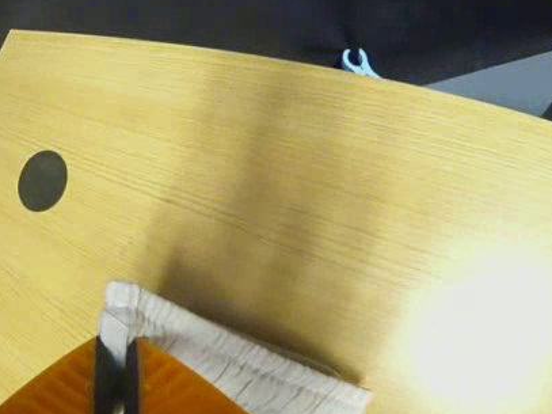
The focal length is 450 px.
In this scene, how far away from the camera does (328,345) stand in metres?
0.243

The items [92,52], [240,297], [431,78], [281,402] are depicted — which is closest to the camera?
[281,402]

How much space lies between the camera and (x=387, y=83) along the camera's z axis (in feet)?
0.877

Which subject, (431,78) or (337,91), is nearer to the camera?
(337,91)

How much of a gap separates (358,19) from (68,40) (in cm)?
54.4

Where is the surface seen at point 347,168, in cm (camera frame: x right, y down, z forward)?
(4.4, -2.4, 26.2)

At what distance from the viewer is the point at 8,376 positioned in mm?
284

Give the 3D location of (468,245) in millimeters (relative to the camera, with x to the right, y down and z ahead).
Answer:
(115, 27, 237)

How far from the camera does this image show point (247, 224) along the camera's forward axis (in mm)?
268

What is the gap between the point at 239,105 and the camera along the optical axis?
0.939ft

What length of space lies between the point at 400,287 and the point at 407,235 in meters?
0.032

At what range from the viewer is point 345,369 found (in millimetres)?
237

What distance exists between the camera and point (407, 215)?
24.9 cm

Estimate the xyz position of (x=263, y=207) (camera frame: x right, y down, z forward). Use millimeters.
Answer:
(-7, 0, 268)

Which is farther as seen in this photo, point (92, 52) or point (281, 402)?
point (92, 52)

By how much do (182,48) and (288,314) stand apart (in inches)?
9.02

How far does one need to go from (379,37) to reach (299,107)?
2.028 ft

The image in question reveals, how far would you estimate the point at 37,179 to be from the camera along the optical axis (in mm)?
314

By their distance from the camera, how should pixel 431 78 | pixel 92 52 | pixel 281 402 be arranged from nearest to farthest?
pixel 281 402 → pixel 92 52 → pixel 431 78

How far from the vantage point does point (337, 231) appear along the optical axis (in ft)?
0.839

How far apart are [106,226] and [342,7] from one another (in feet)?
1.921

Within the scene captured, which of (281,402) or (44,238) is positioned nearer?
(281,402)

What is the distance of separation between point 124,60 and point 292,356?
0.915 ft
